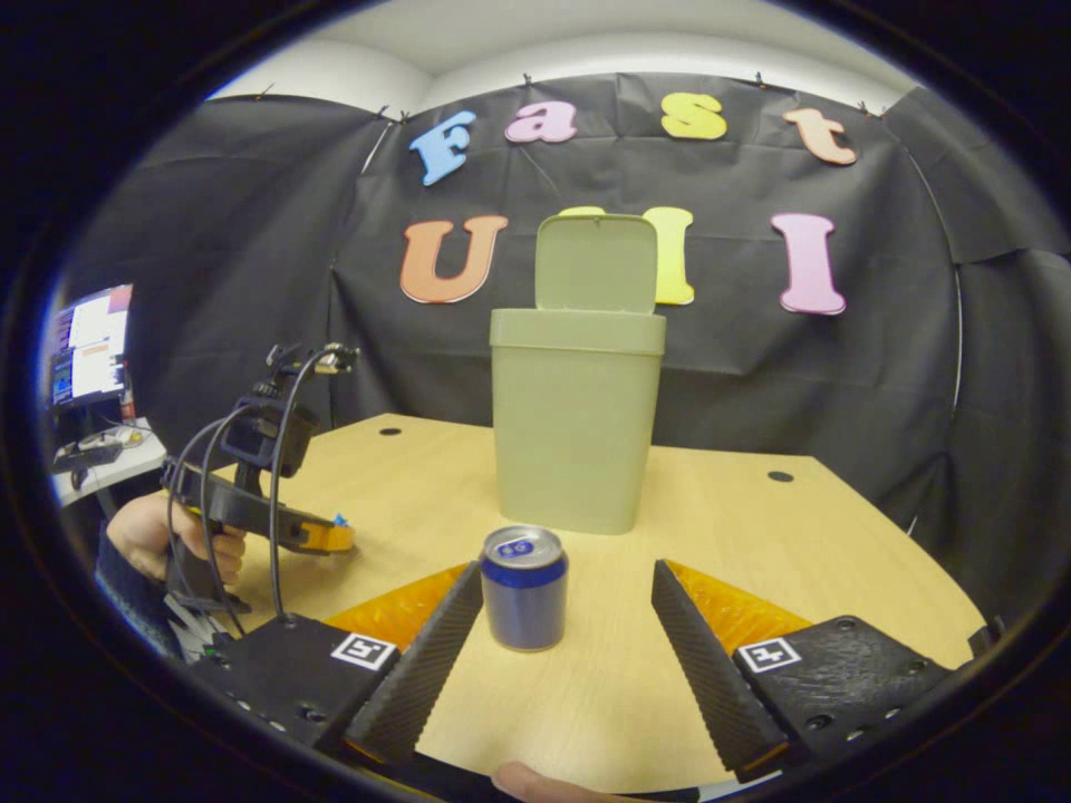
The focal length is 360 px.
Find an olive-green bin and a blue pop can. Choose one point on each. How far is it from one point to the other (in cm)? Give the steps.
Olive-green bin: at (576, 435), depth ≈ 39.2 cm
Blue pop can: at (523, 588), depth ≈ 20.4 cm
Gap in the image plane ≈ 10.7 cm
Depth gap = 39.2 - 20.4 = 18.8 cm
Straight-line distance = √(gap in the image plane² + depth gap²) = √(10.7² + 18.8²) = 21.6 cm
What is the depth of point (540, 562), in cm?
21.0
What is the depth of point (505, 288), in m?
0.848
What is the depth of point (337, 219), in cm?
76.6
